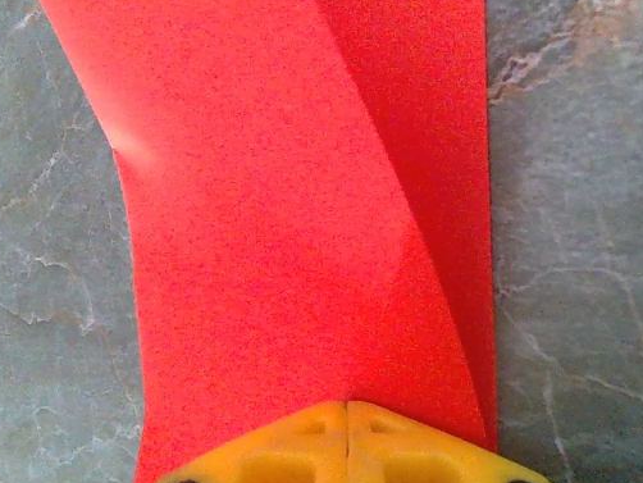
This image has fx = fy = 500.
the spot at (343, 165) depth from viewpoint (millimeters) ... 79
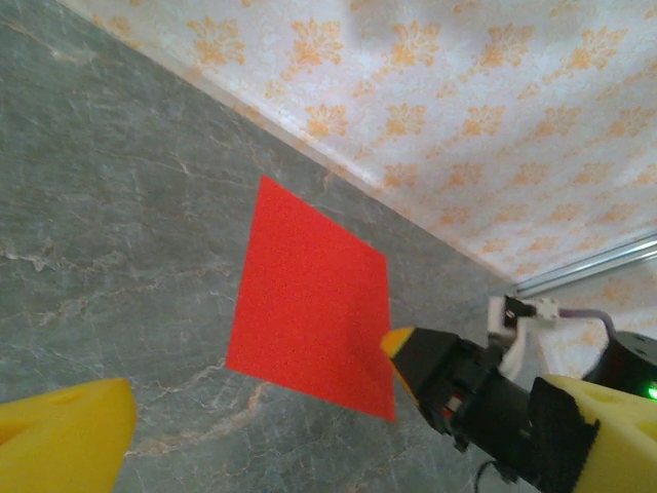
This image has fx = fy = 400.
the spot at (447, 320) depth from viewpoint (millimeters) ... 554
